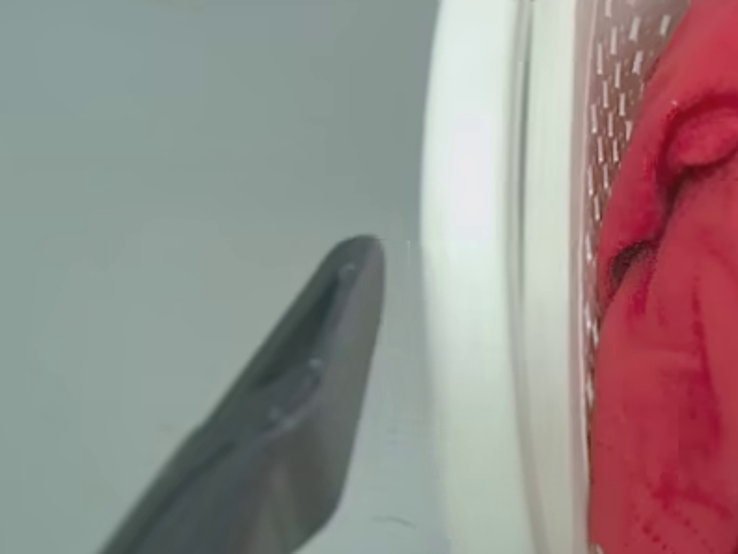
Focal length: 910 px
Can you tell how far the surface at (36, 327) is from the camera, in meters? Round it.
0.30 m

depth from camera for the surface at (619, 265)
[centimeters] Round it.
16 cm

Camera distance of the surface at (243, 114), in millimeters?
307 mm

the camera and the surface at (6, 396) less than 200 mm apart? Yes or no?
no

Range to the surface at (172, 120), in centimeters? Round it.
31 cm

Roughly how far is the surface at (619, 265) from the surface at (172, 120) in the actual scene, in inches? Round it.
8 in

